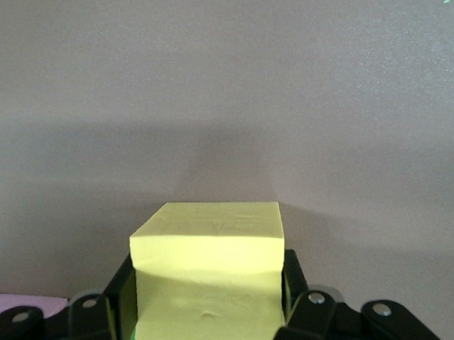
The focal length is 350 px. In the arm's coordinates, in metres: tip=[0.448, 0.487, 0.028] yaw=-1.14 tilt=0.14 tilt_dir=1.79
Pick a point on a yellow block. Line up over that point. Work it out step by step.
Yellow block: at (208, 260)
Where the gripper would land: (212, 264)
Gap right in the image ≈ 0.006 m
Gap up in the image ≈ 0.017 m
Image right, in the arm's axes = (cos(yaw), sin(yaw)) = (cos(-1.14), sin(-1.14)) = (0.418, -0.909)
Image up, in the arm's axes = (-sin(yaw), cos(yaw)) = (0.909, 0.418)
Move = gap right × image right + gap up × image up = 0.006 × (0.418, -0.909) + 0.017 × (0.909, 0.418) = (0.018, 0.002) m
Target = tip + move = (0.448, 0.487) + (0.018, 0.002) = (0.466, 0.489) m
Length of the move = √(0.018² + 0.002²) = 0.018 m
Lined up already (within 0.02 m)? 0.018 < 0.02, so yes
